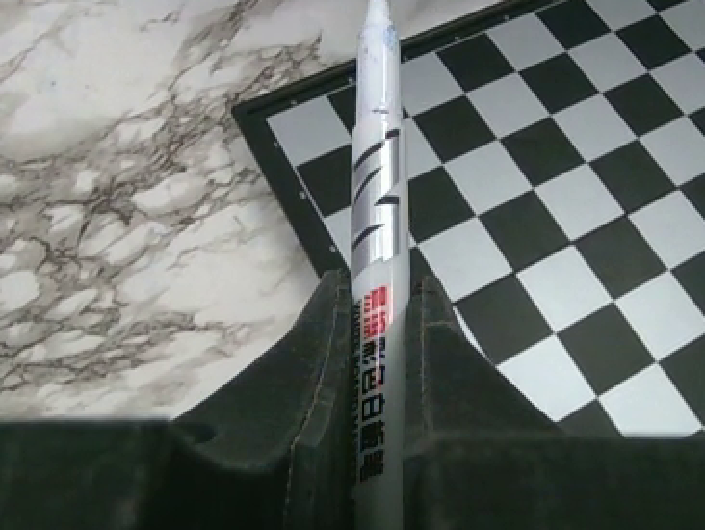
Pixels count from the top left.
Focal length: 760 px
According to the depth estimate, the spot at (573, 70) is 42.7 centimetres from the camera.
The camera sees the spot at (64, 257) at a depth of 40.9 centimetres.
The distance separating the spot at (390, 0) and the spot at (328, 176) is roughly 15.3 centimetres.
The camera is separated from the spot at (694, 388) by 34.8 centimetres.
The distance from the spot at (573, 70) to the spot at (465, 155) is 9.1 centimetres.
